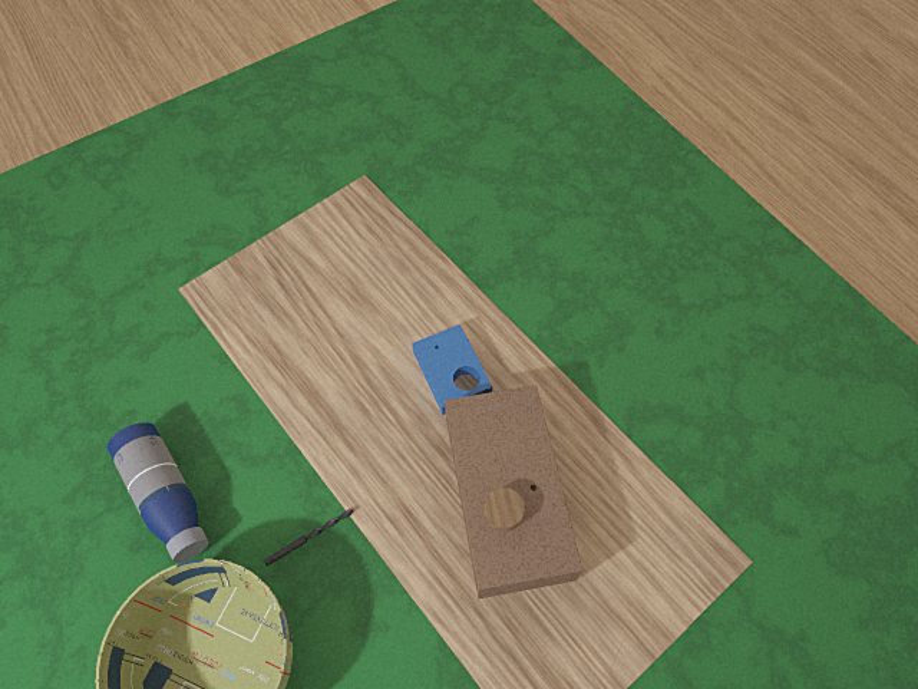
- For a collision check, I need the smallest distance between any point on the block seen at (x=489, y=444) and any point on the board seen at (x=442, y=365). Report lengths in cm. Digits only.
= 0.5
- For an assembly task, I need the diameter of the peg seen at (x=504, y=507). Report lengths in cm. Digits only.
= 3.2
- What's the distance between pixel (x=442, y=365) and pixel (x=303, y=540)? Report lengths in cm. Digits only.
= 19.7
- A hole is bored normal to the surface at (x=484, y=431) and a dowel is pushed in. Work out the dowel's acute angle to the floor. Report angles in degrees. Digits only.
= 90
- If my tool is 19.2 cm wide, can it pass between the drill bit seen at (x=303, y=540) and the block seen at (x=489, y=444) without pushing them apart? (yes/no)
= No.
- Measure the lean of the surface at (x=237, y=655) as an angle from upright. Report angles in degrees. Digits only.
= 90
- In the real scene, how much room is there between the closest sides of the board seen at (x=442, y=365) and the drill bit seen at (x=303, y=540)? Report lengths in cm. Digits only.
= 11.7
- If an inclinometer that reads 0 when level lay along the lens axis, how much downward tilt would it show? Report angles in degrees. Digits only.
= 62
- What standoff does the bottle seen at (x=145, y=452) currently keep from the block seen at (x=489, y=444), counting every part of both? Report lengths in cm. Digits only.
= 21.2
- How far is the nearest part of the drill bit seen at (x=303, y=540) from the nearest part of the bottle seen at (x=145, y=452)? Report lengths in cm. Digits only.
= 4.8
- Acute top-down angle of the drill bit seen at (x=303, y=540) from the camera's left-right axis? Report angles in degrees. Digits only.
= 32
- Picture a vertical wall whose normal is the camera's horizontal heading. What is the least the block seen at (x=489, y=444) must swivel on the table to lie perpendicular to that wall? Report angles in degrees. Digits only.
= 9
